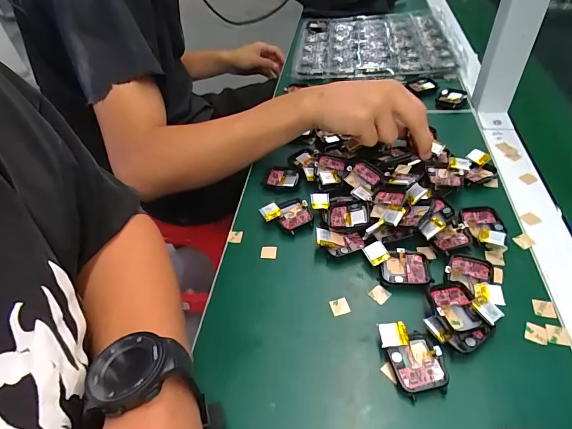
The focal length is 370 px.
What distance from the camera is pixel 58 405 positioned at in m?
0.191

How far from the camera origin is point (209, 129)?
459 mm

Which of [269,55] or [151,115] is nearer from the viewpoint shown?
[151,115]

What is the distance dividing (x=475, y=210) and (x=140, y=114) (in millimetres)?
411

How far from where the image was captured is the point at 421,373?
27.2cm

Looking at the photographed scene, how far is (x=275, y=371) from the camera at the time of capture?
0.289m

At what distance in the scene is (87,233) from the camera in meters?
0.275

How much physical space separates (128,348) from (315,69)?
21.99 inches

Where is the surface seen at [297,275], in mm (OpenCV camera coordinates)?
(11, 59, 359)

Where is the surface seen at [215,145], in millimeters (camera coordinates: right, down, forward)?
(-90, -89, 471)

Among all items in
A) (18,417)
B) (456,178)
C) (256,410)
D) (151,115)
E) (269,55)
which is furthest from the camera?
(269,55)

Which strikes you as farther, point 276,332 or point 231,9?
point 231,9

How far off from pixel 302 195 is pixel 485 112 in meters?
0.303

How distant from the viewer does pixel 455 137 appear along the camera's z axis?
555mm

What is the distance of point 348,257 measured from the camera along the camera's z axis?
0.359 metres

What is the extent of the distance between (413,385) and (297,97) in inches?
12.72

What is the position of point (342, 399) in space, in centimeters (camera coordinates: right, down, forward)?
(4.1, 13.6, 27.0)

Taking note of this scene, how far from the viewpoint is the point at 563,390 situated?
0.262 meters

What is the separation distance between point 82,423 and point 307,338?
0.168 meters

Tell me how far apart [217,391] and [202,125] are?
30.9 cm

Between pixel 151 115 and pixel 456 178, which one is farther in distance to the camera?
pixel 151 115

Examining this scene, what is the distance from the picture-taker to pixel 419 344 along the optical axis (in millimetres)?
290

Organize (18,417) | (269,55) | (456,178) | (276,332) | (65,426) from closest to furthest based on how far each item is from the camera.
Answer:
(18,417) → (65,426) → (276,332) → (456,178) → (269,55)
